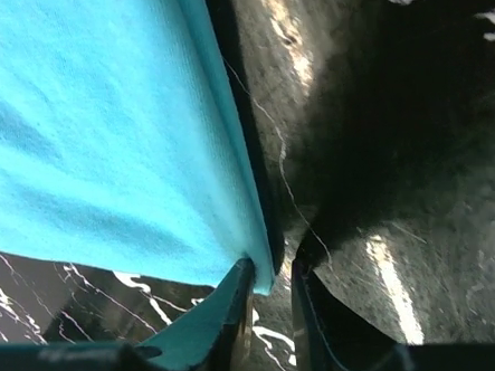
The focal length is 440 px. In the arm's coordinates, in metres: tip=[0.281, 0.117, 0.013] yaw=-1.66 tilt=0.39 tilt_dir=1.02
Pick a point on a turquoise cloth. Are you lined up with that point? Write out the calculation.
Turquoise cloth: pixel (78, 139)
Spot straight below the gripper: (270, 270)
Error right in the image: about -0.059 m
Error up in the image: about 0.044 m
Image right, in the arm's axes = (cos(yaw), sin(yaw)) = (cos(-1.66), sin(-1.66)) = (-0.089, -0.996)
Image up, in the arm's axes = (-sin(yaw), cos(yaw)) = (0.996, -0.089)
Move = error right * image right + error up * image up = -0.059 * (-0.089, -0.996) + 0.044 * (0.996, -0.089) = (0.049, 0.055) m
Goal = tip + move = (0.281, 0.117) + (0.049, 0.055) = (0.330, 0.172) m
Length of the move = sqrt(0.049^2 + 0.055^2) = 0.074 m
Lined up (within 0.02 m)? 0.074 >= 0.02, so no
